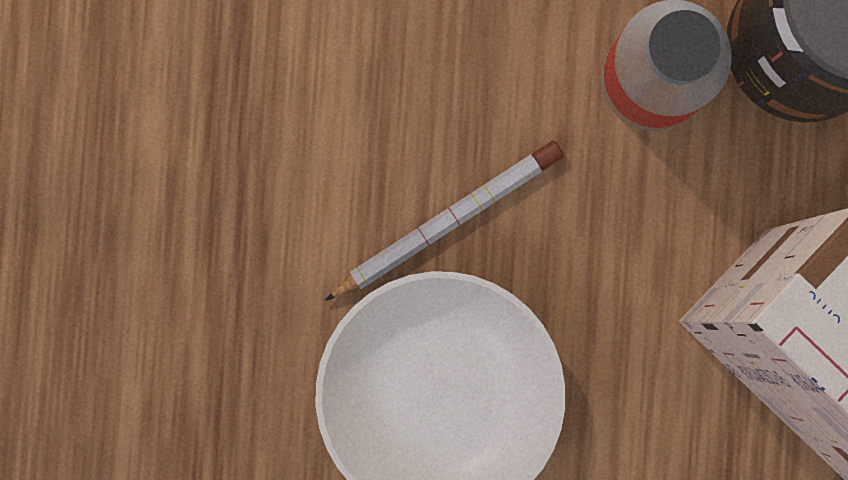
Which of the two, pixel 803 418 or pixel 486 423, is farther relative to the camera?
pixel 486 423

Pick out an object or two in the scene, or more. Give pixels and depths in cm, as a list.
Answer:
- pencil (450,219): 89.3 cm
- bowl (440,384): 89.5 cm

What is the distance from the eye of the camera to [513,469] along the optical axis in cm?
88.1

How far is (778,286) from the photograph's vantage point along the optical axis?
713 millimetres

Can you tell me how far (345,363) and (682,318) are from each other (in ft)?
0.524

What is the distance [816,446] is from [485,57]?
0.238 metres

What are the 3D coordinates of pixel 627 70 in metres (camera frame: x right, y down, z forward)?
(0.088, -0.073, 0.824)

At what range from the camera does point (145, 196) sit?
903 mm

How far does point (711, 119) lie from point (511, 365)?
0.151 m

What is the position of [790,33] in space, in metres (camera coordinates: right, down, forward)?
(0.149, -0.084, 0.774)

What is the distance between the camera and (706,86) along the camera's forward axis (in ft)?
2.682

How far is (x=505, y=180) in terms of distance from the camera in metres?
0.894

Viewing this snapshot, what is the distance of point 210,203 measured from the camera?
903 mm

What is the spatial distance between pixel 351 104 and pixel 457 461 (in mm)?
176

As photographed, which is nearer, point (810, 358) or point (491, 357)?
point (810, 358)

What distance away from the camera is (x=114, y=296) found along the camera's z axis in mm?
901

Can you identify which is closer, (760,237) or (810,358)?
(810,358)

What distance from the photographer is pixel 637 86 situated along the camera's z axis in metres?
0.823
